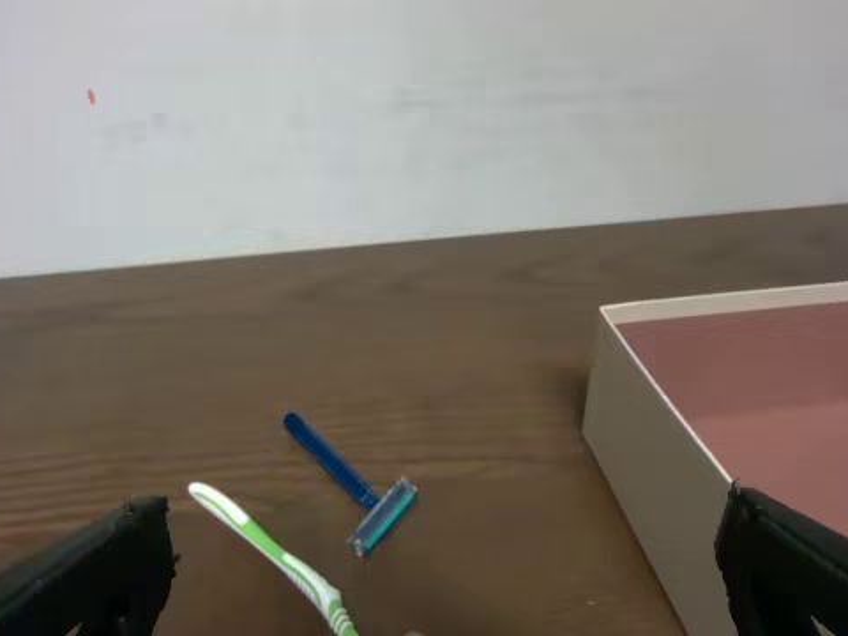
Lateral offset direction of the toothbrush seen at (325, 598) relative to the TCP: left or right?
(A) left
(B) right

A

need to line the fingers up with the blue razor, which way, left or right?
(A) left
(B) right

A

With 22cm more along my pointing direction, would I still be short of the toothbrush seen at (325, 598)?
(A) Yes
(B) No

B

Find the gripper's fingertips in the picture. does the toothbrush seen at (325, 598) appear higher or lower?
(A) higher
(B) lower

B

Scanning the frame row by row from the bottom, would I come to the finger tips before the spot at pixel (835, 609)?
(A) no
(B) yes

A

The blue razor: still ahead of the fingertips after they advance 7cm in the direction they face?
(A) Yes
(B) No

A

